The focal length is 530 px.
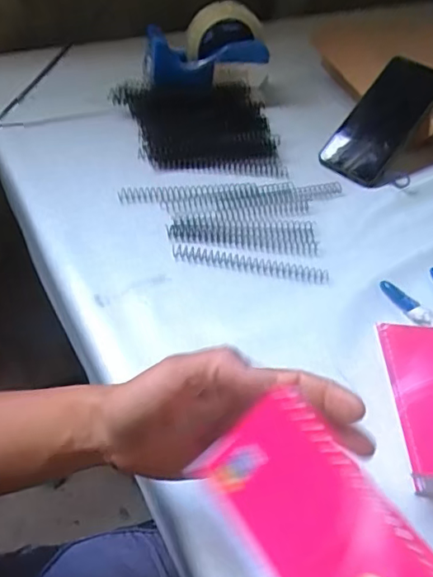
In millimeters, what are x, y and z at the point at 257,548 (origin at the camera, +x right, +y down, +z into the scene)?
(21, 134, 268)

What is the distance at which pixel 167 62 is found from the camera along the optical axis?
25.95 inches

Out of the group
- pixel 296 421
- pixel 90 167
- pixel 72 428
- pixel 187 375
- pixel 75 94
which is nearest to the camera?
pixel 296 421

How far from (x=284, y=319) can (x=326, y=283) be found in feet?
0.248

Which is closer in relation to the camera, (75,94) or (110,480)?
(75,94)

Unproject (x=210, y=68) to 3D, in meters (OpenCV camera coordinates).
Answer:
(-0.007, -0.276, 0.675)

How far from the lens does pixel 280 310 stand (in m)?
0.482

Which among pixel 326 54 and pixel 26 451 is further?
pixel 326 54

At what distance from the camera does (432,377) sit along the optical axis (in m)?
0.403

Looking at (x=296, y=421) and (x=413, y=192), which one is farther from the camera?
(x=413, y=192)

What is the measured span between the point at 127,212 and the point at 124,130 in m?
0.142

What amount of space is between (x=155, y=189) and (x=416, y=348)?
0.314 metres

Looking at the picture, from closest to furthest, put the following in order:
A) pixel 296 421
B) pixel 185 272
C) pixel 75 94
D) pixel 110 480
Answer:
pixel 296 421
pixel 185 272
pixel 75 94
pixel 110 480

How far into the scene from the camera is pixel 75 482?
1.131 m

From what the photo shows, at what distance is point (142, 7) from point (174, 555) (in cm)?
73.9

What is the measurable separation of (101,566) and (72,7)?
0.773 metres

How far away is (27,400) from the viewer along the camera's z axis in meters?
0.316

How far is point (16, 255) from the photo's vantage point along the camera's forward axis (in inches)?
40.05

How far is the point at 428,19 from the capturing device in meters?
0.804

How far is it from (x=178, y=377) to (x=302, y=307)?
24.6cm

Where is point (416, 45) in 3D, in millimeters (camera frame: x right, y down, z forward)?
(280, -339, 748)

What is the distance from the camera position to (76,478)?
1.132 metres

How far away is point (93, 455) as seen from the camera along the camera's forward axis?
300 mm
